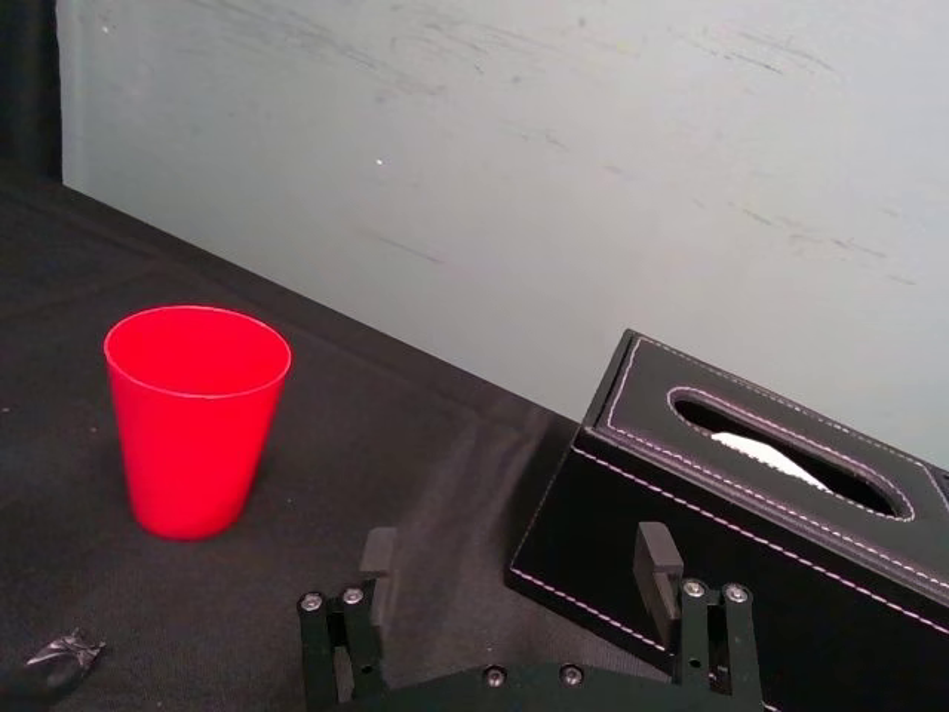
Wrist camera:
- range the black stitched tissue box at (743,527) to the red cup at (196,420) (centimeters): 20.2
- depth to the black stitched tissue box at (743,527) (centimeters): 21.7
